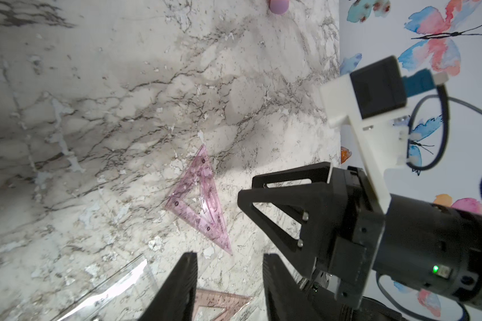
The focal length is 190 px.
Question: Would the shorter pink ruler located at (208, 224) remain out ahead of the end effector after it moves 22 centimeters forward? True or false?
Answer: false

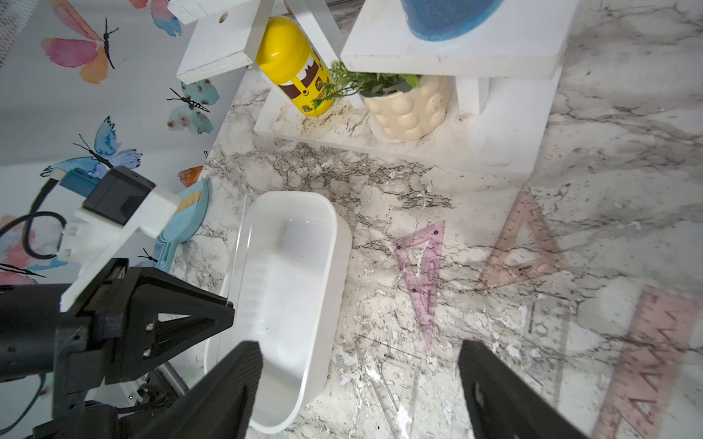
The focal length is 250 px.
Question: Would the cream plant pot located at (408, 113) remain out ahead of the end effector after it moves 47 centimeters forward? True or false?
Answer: false

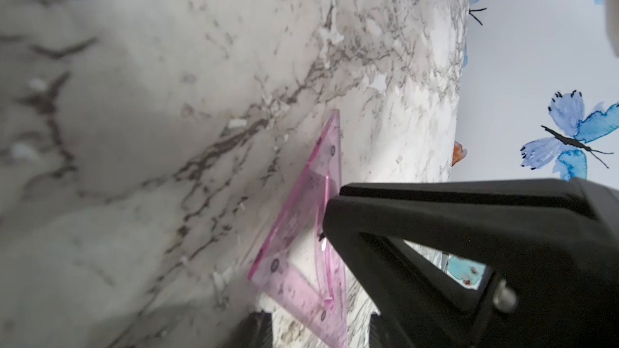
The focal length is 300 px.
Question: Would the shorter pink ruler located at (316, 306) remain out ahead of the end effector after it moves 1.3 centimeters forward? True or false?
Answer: true

